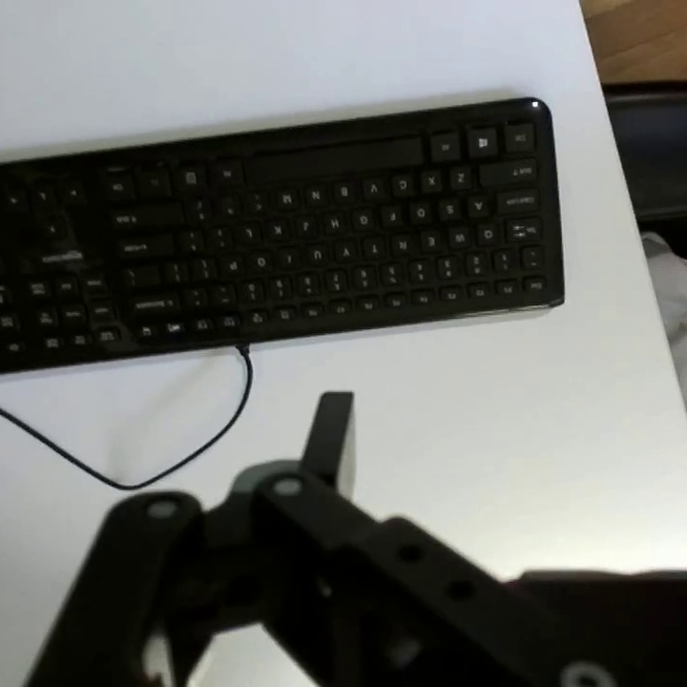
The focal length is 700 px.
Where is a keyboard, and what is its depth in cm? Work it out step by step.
Pixel: (369, 222)
Endpoints: (203, 138), (228, 345)
Apparent size = √((228 − 203)² + (345 − 138)²) = 209 px
Actual size ≈ 13.7 cm
Distance from the camera = focal length × actual size ÷ apparent size = 700 × 13.7 ÷ 209 = 45.9 cm
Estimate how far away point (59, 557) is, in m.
0.56
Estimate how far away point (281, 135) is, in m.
0.45
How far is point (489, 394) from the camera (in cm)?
52.2
